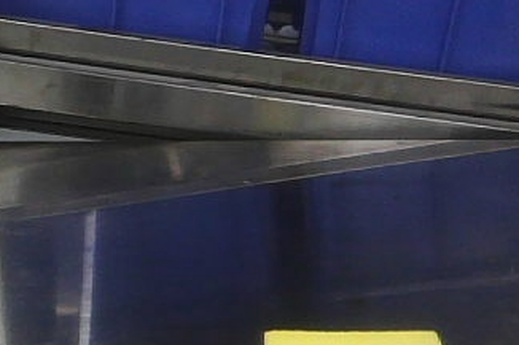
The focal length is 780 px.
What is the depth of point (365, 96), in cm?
72.2
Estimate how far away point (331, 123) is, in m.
0.691
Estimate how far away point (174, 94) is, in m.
0.690
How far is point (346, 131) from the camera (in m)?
0.691
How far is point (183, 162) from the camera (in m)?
0.710
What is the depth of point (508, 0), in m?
0.719
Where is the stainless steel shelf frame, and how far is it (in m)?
(40, 121), 0.767 m
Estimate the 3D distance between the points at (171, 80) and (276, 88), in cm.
9.7
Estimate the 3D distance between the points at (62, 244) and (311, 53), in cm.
32.4
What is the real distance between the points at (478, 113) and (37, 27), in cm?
41.4
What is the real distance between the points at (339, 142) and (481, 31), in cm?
17.9
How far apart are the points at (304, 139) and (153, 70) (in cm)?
15.3
